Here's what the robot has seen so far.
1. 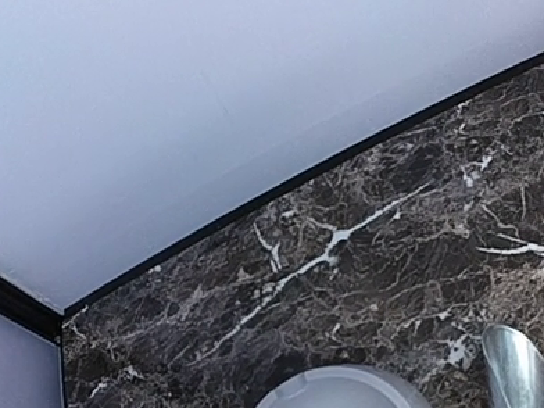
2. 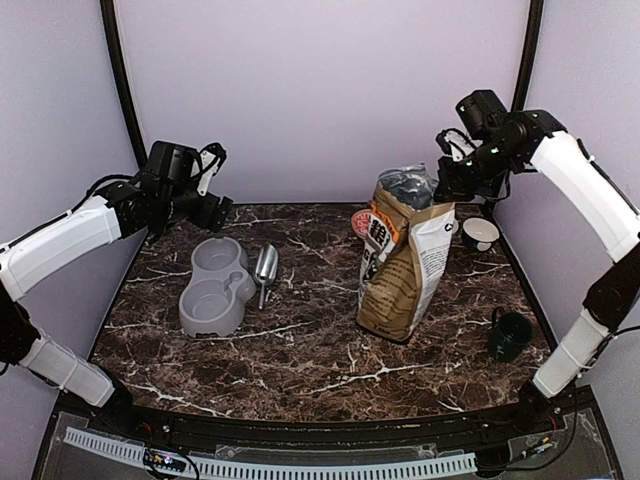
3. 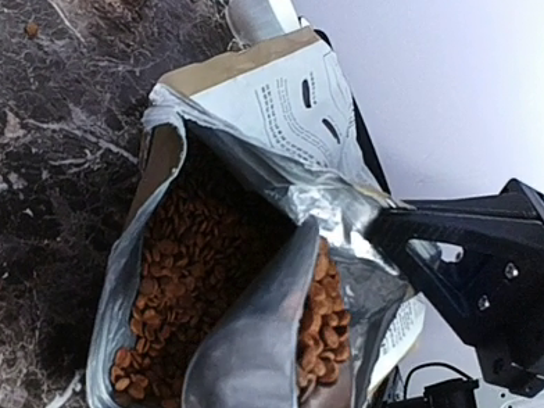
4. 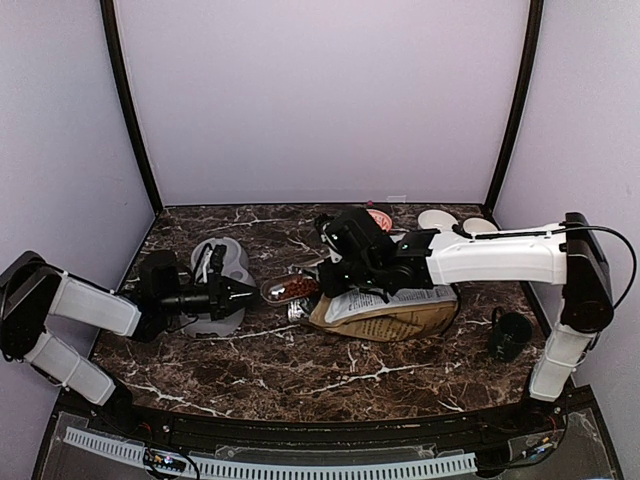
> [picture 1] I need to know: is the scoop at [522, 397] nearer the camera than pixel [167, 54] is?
Yes
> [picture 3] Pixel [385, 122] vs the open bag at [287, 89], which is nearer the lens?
The open bag at [287, 89]
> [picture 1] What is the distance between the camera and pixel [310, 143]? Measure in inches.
21 inches
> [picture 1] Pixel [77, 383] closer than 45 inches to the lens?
Yes
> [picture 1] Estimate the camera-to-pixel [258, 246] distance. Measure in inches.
19 inches
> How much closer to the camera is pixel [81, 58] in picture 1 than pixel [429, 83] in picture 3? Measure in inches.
15 inches
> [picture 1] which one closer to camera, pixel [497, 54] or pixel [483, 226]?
Pixel [483, 226]
